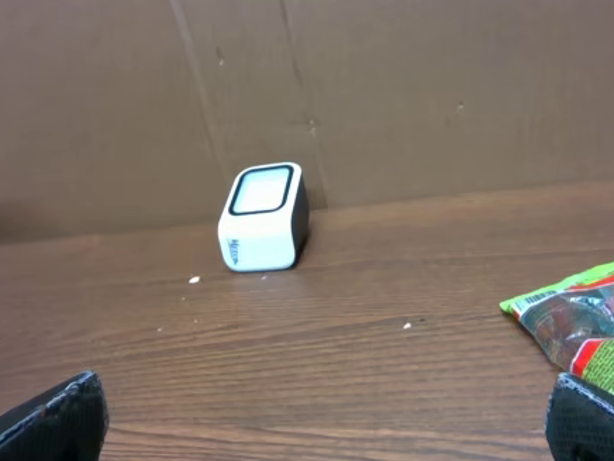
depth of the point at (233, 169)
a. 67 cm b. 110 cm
a

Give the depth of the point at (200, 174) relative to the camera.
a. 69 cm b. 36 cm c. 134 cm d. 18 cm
a

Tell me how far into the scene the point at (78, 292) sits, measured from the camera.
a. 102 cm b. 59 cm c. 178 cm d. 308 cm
b

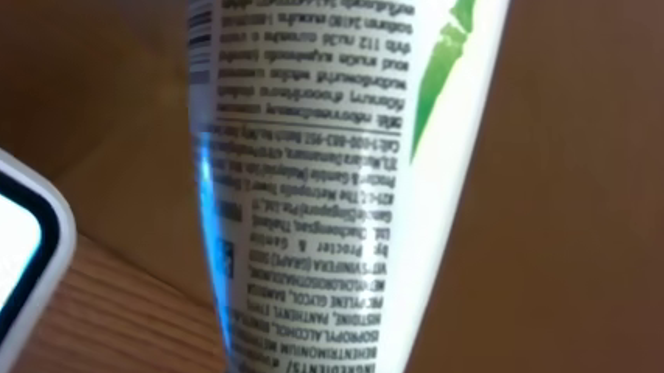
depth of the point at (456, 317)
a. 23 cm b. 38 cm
b

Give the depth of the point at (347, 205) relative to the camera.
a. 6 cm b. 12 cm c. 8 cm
a

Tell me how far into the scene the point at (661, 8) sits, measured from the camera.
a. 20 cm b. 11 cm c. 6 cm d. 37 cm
a

